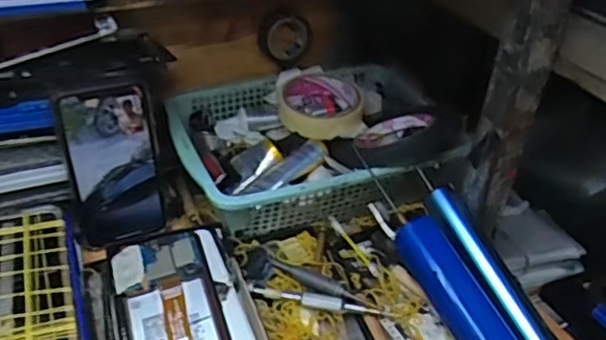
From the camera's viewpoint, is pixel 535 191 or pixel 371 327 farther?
pixel 535 191

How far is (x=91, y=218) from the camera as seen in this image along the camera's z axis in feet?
1.67

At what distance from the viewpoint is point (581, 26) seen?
0.40 m

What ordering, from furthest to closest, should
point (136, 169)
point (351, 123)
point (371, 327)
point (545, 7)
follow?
point (351, 123), point (136, 169), point (371, 327), point (545, 7)

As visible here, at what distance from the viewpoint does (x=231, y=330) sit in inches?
16.73

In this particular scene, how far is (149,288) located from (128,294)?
0.051 feet

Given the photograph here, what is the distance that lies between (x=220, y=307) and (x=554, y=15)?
1.013 feet

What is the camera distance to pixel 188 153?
524mm

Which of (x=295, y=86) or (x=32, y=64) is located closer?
(x=32, y=64)

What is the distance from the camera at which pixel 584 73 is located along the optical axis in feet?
1.32

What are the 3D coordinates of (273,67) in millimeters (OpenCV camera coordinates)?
(-30, -107, 617)

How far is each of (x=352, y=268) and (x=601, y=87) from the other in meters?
0.23

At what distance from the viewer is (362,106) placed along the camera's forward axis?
1.966ft

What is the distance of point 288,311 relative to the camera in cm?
45.8

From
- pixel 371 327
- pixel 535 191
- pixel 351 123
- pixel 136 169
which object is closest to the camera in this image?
pixel 371 327

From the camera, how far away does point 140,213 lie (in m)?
0.52

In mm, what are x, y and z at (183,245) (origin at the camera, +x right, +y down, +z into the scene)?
(-96, 61, 477)

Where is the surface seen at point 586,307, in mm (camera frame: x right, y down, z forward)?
(229, 111, 480)

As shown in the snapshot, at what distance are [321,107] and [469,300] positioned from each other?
0.26 meters

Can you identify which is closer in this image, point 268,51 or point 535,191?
point 268,51

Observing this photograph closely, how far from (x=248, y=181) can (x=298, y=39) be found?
162mm

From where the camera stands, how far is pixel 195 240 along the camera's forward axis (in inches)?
19.08

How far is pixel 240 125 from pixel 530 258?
0.33 metres
